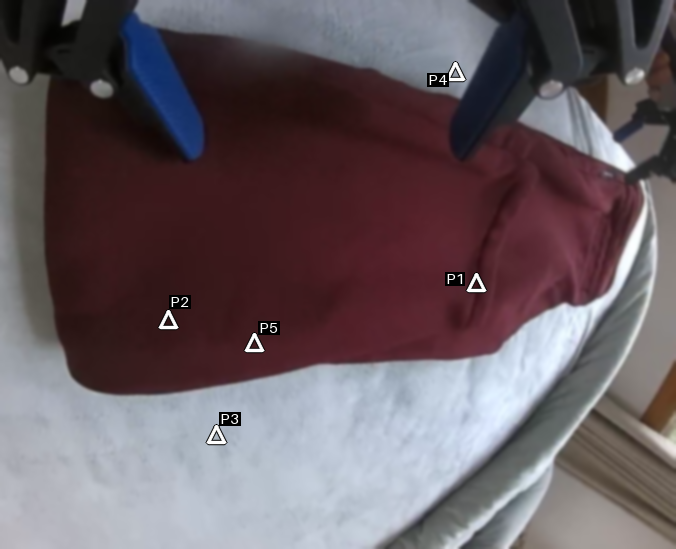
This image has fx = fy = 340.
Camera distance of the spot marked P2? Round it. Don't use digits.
Five inches.
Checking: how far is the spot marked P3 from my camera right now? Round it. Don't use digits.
Nine inches.
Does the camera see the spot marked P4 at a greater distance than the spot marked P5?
Yes.
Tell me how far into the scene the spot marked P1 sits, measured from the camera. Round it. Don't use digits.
Nine inches.
